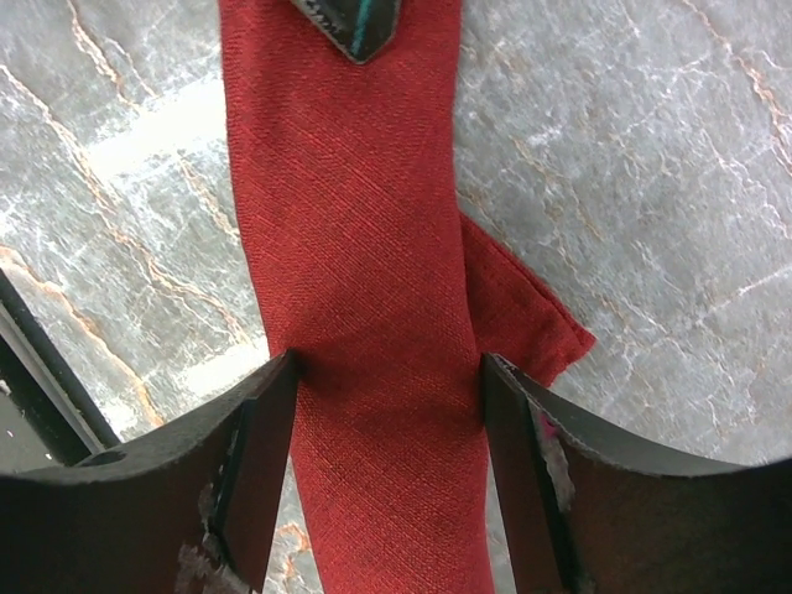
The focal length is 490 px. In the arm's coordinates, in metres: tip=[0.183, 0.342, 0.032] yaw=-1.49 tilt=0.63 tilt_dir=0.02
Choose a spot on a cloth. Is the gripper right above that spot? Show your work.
Cloth: at (378, 281)
Going straight down, the gripper lands at: (387, 365)
Error right in the image ≈ -0.003 m
Error up in the image ≈ 0.028 m
Image right, in the arm's axes = (cos(yaw), sin(yaw)) = (cos(-1.49), sin(-1.49)) = (0.081, -0.997)
Image up, in the arm's axes = (-sin(yaw), cos(yaw)) = (0.997, 0.081)
Move = error right · image right + error up · image up = -0.003 · (0.081, -0.997) + 0.028 · (0.997, 0.081) = (0.028, 0.005) m
Goal = tip + move = (0.183, 0.342) + (0.028, 0.005) = (0.211, 0.347) m
Length of the move = √(0.028² + 0.005²) = 0.028 m
Lined up (within 0.02 m)? 0.028 ≥ 0.02, so no
